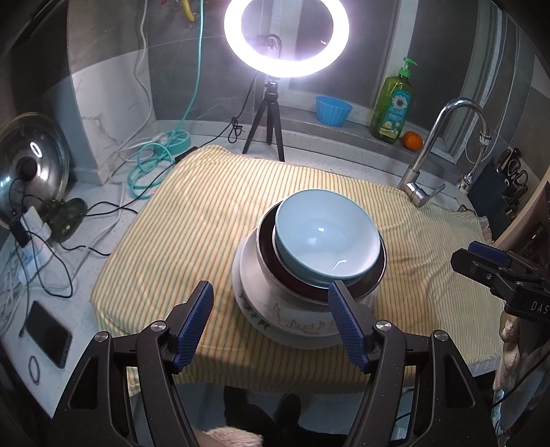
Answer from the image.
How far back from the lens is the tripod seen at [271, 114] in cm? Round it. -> approx. 45 cm
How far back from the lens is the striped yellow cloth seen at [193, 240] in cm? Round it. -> approx. 31 cm
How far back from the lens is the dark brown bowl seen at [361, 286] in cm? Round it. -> approx. 17 cm
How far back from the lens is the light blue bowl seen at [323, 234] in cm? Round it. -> approx. 20 cm
